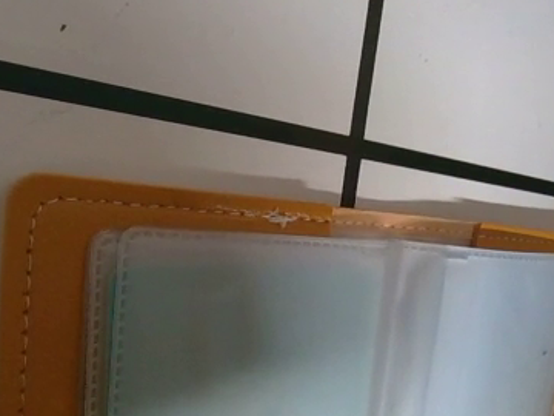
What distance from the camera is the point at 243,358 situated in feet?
0.34

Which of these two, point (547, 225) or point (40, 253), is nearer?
point (40, 253)

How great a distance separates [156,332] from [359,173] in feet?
0.18

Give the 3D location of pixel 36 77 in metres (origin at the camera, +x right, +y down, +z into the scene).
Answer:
(-0.035, -0.019, 0.090)

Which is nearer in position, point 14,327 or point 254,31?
point 14,327

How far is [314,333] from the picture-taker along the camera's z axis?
111mm

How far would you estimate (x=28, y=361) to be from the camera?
8.7cm

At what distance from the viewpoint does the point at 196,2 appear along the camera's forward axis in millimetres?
103

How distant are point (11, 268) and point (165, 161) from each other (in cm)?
3.0

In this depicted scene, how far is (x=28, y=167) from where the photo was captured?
0.09 metres

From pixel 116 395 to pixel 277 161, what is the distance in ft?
0.17

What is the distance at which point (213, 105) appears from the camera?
10.7 centimetres

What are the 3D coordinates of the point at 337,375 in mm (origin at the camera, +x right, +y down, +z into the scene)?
(12, 32, 115)

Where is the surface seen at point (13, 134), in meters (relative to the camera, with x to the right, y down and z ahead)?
(-0.038, -0.010, 0.089)

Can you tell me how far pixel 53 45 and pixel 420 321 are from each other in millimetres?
87

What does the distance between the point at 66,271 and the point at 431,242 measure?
80 mm

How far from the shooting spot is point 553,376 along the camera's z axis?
157mm

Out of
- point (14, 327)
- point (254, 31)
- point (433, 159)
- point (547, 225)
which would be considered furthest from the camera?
point (547, 225)

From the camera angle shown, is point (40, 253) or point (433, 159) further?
point (433, 159)

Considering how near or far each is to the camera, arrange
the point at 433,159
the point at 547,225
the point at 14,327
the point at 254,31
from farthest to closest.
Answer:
the point at 547,225 → the point at 433,159 → the point at 254,31 → the point at 14,327

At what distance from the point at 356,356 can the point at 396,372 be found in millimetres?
13

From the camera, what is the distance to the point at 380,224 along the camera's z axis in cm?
12.6

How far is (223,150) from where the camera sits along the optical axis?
0.11m
